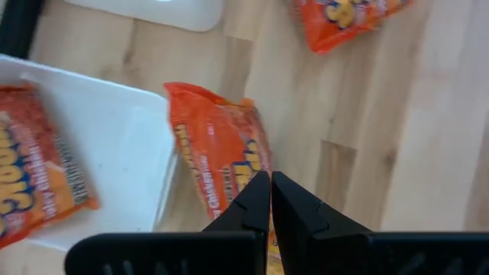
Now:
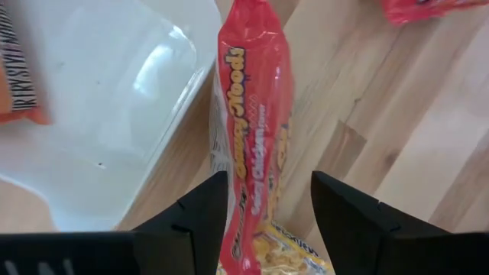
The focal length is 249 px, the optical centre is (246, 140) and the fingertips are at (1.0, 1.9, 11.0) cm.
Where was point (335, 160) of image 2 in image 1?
[331, 176]
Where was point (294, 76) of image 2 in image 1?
[263, 121]
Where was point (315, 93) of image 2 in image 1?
[290, 126]
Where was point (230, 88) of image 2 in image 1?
[182, 151]
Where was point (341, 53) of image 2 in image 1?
[301, 88]
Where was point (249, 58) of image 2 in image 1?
[189, 127]
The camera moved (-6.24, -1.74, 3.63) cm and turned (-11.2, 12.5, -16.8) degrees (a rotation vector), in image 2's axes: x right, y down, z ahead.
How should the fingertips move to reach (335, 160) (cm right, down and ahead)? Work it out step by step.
In image 1: (331, 176)
Lens distortion: small
With the camera's turn undone = (331, 176) rotated by (11.2, -12.5, 16.8) degrees = (267, 141)
Shift in x = 267 − 335 = -68 px
Pixels from centre = 267 − 246 = 21 px
Depth = (focal length × move right − pixels from centre × move ahead) / shift = (249 × (-6.24) − 21 × 3.63) / (-68) = (-1553.76 − 76.23) / (-68) = -1629.99 / (-68) = 24.0 cm
Right of the camera = (x − centre x) × depth / focal length = (335 − 246) × 24.0 / 249 = 8.6 cm
Down from the camera = (y − centre y) × depth / focal length = (160 − 140) × 24.0 / 249 = 1.9 cm
Offset = (right, down, depth) − fingertips = (8.6, 1.9, 24.0) − (1.0, 1.9, 11.0) = (7.6, 0.0, 13.0) cm
Is that point where the fingertips would close? no
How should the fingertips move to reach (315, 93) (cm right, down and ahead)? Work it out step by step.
In image 1: (290, 126)
Lens distortion: small
With the camera's turn undone = (290, 126) rotated by (11.2, -12.5, 16.8) degrees = (246, 83)
Shift in x = 246 − 315 = -69 px
Pixels from centre = 246 − 246 = 0 px
Depth = (focal length × move right − pixels from centre × move ahead) / shift = (249 × (-6.24) − 0 × 3.63) / (-69) = (-1553.76 − 0) / (-69) = -1553.76 / (-69) = 22.5 cm
Right of the camera = (x − centre x) × depth / focal length = (315 − 246) × 22.5 / 249 = 6.2 cm
Down from the camera = (y − centre y) × depth / focal length = (93 − 140) × 22.5 / 249 = -4.2 cm
Offset = (right, down, depth) − fingertips = (6.2, -4.2, 22.5) − (1.0, 1.9, 11.0) = (5.2, -6.1, 11.5) cm
Is that point where the fingertips would close? no
